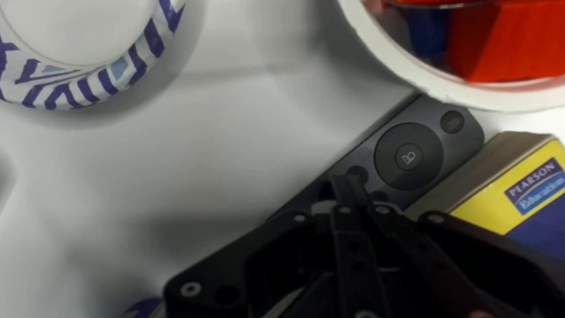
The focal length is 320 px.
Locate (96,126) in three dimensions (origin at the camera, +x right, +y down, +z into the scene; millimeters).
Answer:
(-115, -21, 198)

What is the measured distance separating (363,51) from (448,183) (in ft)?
0.291

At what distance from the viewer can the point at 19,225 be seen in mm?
209

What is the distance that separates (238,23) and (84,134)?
0.380ft

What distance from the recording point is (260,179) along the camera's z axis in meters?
0.199

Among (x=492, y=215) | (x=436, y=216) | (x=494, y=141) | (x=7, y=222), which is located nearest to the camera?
(x=436, y=216)

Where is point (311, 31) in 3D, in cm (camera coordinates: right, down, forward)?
(1.6, -7.4, 18.6)

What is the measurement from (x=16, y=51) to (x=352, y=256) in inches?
8.40

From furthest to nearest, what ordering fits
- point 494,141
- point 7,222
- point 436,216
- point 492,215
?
point 7,222, point 494,141, point 492,215, point 436,216

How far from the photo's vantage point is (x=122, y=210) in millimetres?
205

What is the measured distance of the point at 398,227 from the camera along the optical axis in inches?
4.41

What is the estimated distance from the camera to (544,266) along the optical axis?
95 mm

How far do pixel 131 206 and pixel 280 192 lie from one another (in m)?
0.094

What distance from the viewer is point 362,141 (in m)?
0.193

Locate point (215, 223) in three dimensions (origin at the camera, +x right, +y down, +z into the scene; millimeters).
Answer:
(-43, 40, 204)

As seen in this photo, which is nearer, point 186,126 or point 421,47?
point 421,47

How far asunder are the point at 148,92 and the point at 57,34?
2.41 inches

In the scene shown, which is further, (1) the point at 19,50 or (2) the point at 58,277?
(2) the point at 58,277

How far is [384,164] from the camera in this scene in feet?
0.618

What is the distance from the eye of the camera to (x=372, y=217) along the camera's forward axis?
0.123 metres

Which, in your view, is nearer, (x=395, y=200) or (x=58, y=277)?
(x=395, y=200)

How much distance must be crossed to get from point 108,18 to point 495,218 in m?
0.231

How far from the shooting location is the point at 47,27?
19.0 cm
